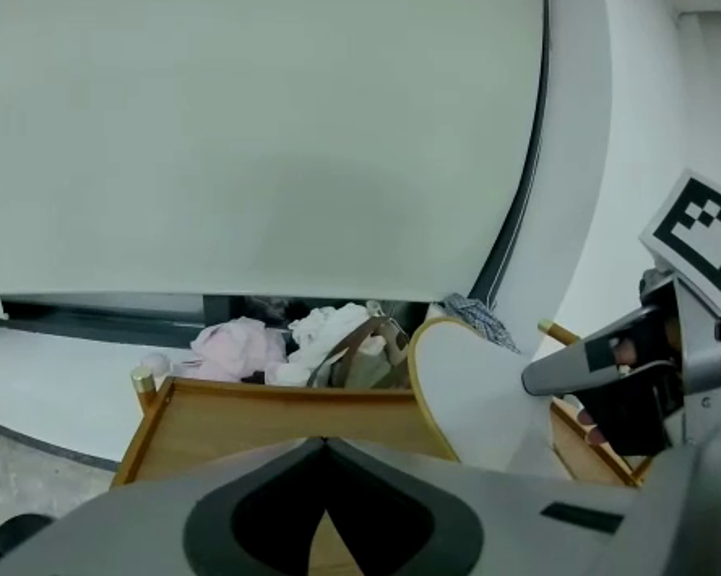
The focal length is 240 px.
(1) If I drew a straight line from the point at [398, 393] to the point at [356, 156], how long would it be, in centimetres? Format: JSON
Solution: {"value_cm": 52.9}
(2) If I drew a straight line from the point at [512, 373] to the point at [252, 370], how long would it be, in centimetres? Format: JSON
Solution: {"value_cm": 57.2}
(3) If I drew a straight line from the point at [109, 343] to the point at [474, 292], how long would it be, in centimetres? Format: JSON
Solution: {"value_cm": 132.6}
